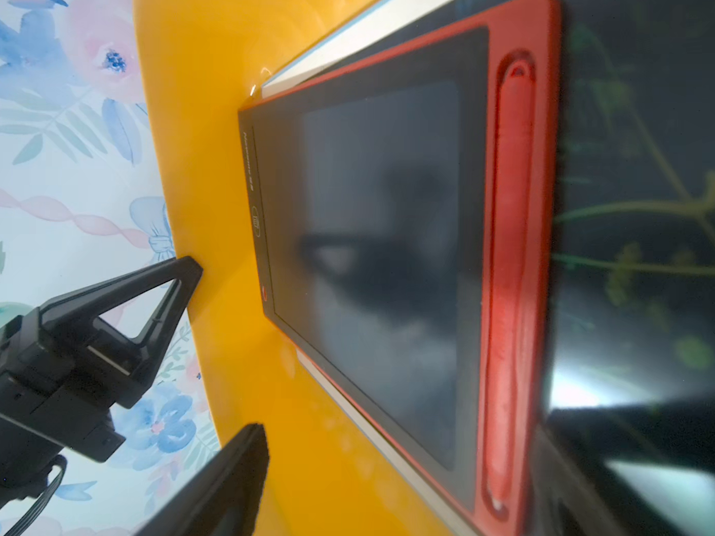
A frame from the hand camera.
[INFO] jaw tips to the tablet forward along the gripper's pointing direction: 5 cm.
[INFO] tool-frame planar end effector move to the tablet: 0 cm to the left / 6 cm up.
